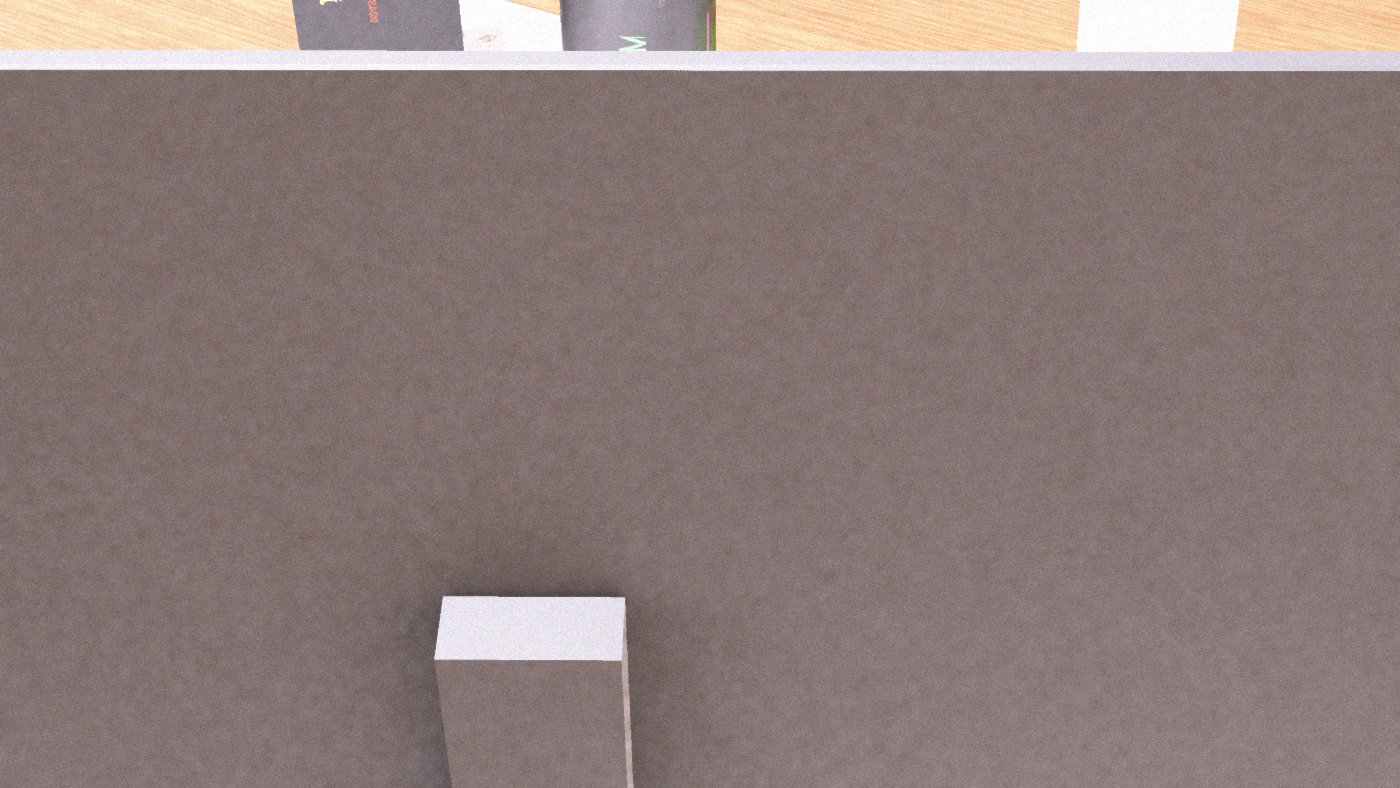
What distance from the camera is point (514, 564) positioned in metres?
0.627

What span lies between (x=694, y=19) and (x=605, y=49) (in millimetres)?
52

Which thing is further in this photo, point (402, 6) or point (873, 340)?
point (402, 6)

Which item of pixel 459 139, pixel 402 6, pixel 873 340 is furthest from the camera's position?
pixel 402 6

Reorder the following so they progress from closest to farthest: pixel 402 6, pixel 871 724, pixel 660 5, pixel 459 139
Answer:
1. pixel 459 139
2. pixel 871 724
3. pixel 660 5
4. pixel 402 6

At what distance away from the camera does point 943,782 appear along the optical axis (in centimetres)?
69.4

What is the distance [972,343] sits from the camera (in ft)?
1.860

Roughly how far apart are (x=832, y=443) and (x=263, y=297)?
0.532 ft

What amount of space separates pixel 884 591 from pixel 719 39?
2286 millimetres

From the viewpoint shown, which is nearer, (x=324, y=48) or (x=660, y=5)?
(x=660, y=5)

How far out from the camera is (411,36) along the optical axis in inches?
48.83

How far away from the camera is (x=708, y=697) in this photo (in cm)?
66.7

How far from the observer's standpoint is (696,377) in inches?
22.69

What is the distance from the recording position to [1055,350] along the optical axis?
0.568 m

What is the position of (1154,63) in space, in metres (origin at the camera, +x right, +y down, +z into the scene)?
(0.110, -0.080, 0.509)

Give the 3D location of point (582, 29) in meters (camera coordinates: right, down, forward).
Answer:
(-0.065, -0.200, 1.153)

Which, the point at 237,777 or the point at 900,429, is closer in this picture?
the point at 900,429

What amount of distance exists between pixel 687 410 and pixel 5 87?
198 mm

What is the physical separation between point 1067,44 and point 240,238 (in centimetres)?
241.4

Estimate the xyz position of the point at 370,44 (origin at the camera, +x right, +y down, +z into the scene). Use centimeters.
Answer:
(-19.5, -20.7, 124.0)

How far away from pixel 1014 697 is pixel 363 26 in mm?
711

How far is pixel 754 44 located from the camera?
2844mm

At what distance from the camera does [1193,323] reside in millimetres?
561
